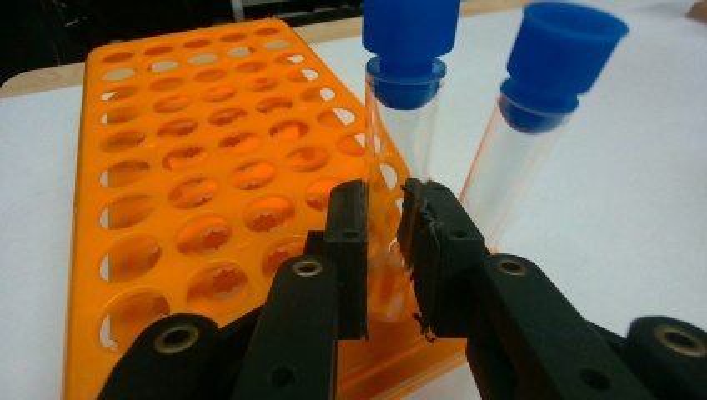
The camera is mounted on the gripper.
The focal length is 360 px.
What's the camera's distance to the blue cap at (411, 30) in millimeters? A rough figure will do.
approx. 54 millimeters

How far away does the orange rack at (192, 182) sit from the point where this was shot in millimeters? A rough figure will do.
approx. 140 millimeters

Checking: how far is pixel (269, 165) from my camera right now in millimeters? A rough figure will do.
approx. 147 millimeters

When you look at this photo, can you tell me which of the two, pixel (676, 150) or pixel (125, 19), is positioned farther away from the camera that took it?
pixel (125, 19)

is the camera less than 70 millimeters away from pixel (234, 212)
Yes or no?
no

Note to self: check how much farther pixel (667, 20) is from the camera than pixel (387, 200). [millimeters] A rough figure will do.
approx. 303 millimeters

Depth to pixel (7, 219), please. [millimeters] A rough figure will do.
approx. 189 millimeters

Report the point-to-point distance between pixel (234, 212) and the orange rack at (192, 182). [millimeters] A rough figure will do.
approx. 26 millimeters

